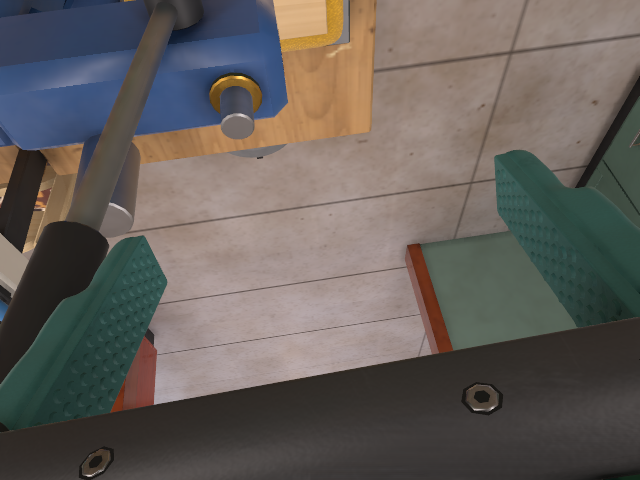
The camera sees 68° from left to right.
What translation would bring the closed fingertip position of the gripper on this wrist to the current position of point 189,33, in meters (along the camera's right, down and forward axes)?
(-0.085, -0.129, 0.158)

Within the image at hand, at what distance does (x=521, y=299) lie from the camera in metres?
2.401

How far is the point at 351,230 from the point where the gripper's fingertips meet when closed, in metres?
2.284

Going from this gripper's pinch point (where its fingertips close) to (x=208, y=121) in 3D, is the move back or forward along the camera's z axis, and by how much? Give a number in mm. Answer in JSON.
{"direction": "forward", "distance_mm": 191}

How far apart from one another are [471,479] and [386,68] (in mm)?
1748

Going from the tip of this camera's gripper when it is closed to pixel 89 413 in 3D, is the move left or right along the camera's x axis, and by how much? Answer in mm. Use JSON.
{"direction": "left", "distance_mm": 52}

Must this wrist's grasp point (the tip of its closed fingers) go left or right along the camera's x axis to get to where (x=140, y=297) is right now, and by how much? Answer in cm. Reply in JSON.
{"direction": "left", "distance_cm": 5.4}

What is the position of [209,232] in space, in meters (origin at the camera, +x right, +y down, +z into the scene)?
(-0.529, -0.036, 2.282)

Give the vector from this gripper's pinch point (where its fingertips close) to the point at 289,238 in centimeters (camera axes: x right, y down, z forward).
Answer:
(-15.4, -0.2, 226.0)

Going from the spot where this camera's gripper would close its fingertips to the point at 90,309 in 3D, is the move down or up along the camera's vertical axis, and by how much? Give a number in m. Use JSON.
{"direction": "down", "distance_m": 0.023}

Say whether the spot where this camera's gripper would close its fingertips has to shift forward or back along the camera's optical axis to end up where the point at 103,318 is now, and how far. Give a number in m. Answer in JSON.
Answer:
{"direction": "back", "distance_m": 0.031}

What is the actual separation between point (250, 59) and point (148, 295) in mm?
210

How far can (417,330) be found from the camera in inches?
142.04

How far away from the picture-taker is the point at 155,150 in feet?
2.327

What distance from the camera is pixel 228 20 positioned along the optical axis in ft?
1.040

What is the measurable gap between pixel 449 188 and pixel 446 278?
504 millimetres

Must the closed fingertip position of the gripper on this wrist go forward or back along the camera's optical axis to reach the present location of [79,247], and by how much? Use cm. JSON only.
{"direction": "forward", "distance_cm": 3.4}

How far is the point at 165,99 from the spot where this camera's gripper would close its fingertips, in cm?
22.0

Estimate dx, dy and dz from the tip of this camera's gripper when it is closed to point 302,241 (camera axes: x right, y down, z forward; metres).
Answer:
(-0.090, 0.013, 2.297)

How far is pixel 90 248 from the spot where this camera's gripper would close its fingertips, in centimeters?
9.9
